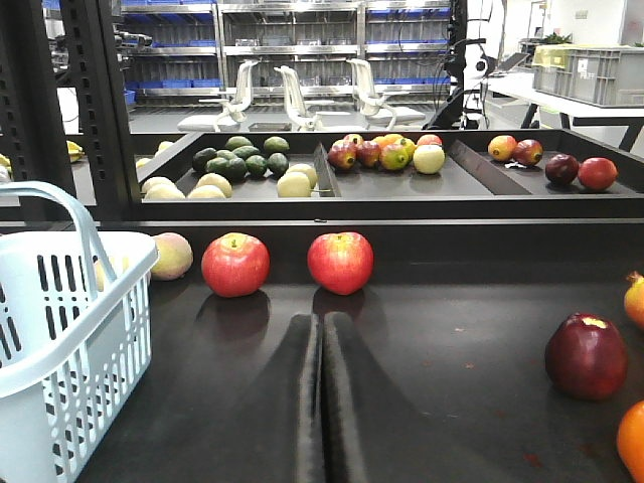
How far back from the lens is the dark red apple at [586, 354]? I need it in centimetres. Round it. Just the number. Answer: 49
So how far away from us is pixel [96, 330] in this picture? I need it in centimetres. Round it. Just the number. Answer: 43
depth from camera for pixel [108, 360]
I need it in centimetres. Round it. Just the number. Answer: 46
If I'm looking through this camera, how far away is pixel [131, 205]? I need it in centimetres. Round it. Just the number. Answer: 89
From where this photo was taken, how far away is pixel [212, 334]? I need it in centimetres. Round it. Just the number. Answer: 64
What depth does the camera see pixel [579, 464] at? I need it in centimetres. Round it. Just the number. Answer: 44
